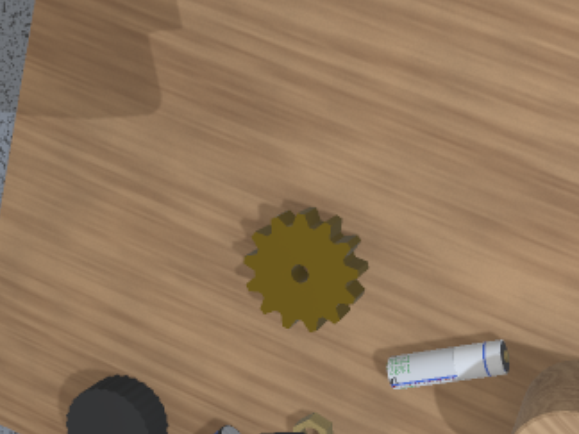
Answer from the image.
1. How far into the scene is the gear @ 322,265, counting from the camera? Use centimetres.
37.4 centimetres
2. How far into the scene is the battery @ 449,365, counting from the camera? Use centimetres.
36.2 centimetres
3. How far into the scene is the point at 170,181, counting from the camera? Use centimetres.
41.0 centimetres
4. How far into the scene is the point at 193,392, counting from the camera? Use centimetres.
43.0 centimetres
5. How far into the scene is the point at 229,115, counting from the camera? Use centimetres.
39.2 centimetres
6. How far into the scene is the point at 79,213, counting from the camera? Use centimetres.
43.2 centimetres
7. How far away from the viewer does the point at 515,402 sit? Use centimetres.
36.9 centimetres
